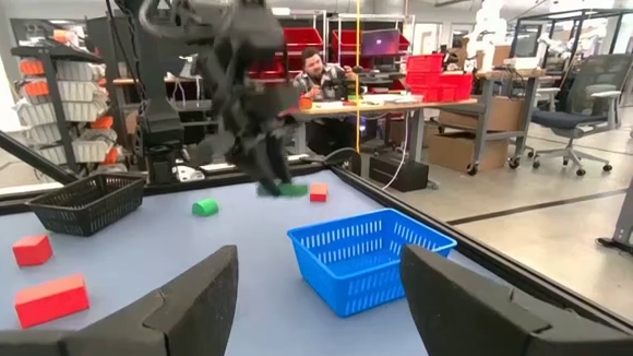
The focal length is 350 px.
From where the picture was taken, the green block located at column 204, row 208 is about 23 inches away.
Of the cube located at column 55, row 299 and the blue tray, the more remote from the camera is the blue tray.
